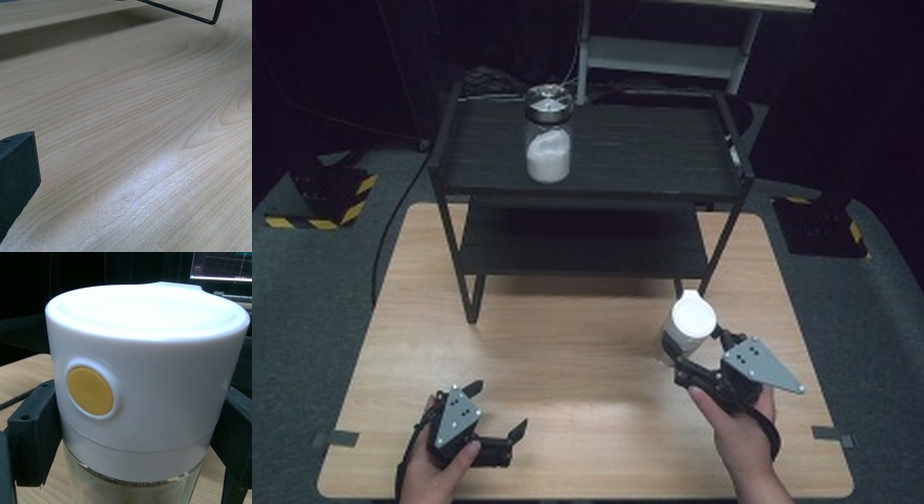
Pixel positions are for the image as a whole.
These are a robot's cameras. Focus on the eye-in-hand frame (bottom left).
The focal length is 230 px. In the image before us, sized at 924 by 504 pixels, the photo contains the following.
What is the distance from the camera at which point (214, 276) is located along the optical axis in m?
1.718

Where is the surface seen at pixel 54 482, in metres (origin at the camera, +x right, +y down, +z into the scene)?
(-0.094, 0.136, 0.290)

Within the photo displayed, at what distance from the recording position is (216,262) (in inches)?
66.24

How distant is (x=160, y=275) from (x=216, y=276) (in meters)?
0.549

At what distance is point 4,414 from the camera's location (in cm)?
41.7

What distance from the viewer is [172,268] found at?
80.43 inches

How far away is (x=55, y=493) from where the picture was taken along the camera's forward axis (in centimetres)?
27.5

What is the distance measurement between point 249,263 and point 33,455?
1.944m

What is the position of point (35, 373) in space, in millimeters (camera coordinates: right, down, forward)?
(-242, -13, 593)

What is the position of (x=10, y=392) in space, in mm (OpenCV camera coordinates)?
(-260, 32, 495)

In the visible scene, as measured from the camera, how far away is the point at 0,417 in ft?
1.335

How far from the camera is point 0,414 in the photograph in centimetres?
41.6

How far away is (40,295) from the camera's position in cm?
142.3

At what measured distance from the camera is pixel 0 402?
454 millimetres
